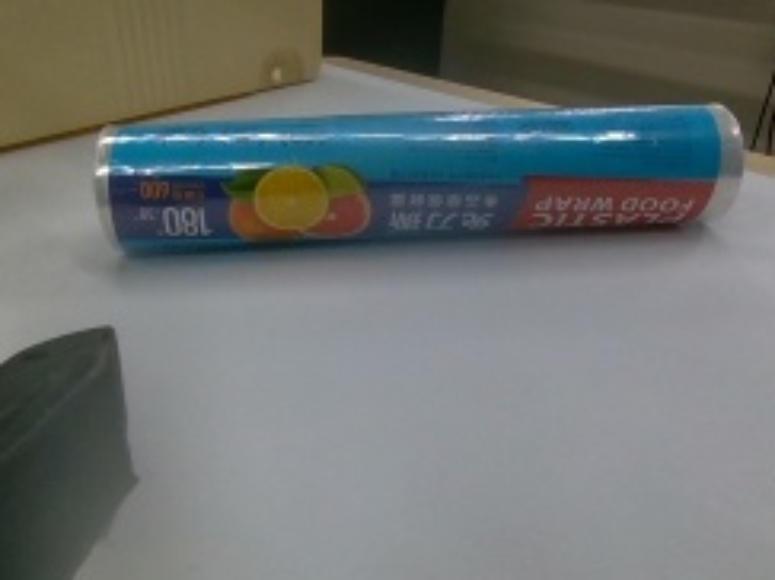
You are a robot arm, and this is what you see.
**Question:** Determine the physical width of the roll.
**Answer:** 59 millimeters

**Question:** How far from the bin seen at (55, 20) is the roll seen at (422, 176)?
**Answer:** 278 millimeters

**Question:** What's the real length of the roll, longest dimension?
**Answer:** 301 millimeters

**Question:** For the bin and the roll, whose distance to the camera is larger?
**Answer:** the bin

